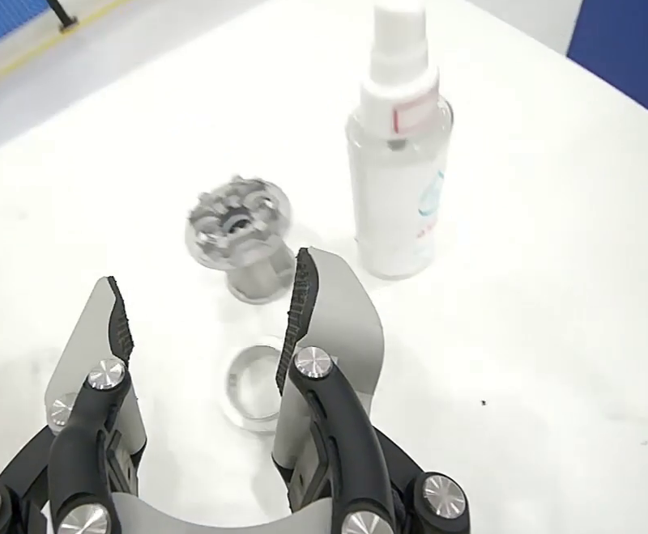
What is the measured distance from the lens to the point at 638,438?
171 mm

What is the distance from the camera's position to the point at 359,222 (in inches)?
7.76

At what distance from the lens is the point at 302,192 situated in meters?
0.268

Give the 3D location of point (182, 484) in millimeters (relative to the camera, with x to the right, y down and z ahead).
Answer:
(-71, 109, 182)

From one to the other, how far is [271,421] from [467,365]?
0.097 m

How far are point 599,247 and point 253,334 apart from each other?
0.604 ft

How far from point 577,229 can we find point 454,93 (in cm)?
13.0

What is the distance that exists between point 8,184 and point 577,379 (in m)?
0.475

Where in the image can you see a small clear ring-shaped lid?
(252,399)

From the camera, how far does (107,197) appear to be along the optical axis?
303mm

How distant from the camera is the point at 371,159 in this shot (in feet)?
0.510

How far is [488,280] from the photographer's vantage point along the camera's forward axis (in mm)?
216

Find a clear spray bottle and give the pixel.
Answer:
[398,178]

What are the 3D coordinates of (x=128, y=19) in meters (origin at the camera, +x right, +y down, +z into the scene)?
(-1.067, -1.364, 1.944)

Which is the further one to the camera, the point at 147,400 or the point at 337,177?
the point at 337,177

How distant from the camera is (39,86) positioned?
5.937ft

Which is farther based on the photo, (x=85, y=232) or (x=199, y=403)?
(x=85, y=232)

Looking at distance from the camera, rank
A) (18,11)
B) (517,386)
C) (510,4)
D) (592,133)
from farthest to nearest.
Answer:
(18,11) → (510,4) → (592,133) → (517,386)

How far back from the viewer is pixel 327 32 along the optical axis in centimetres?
36.3
